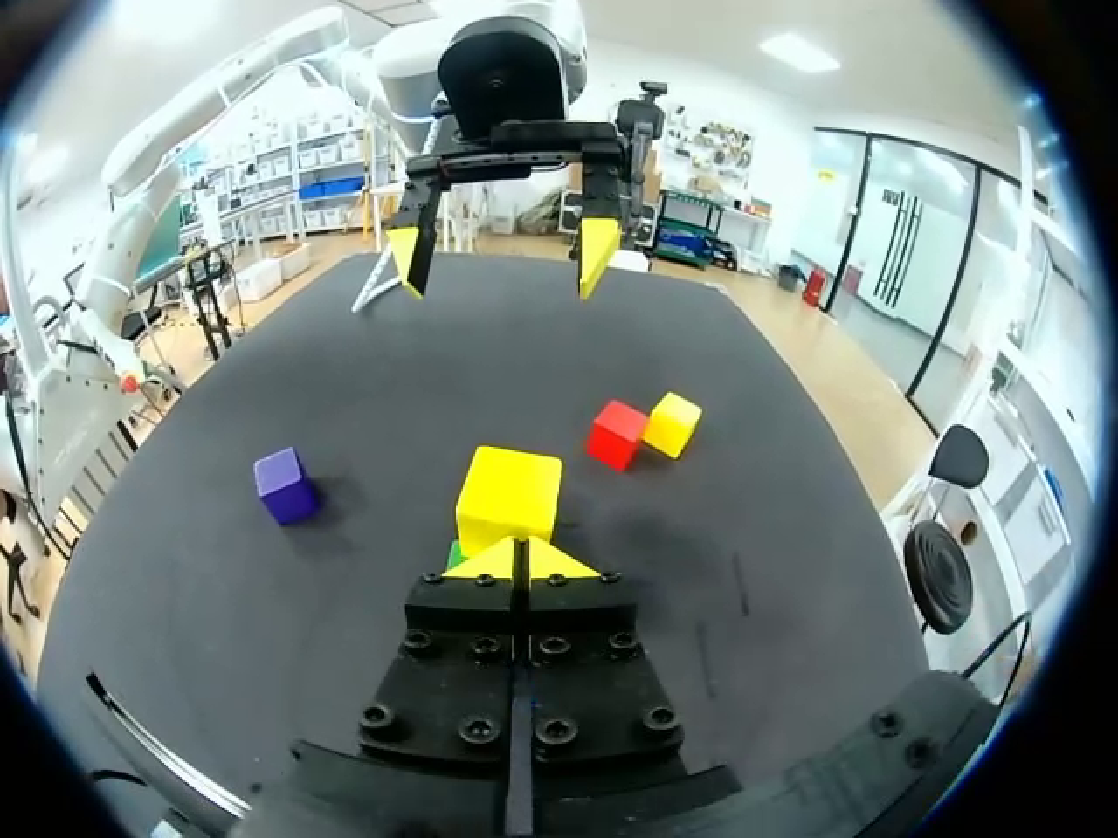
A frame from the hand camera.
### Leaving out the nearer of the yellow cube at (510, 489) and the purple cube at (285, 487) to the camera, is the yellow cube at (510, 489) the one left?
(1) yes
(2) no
2

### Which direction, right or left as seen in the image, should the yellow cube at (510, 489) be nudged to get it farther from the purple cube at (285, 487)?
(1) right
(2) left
1

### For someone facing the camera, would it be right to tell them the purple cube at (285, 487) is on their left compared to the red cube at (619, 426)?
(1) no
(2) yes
1

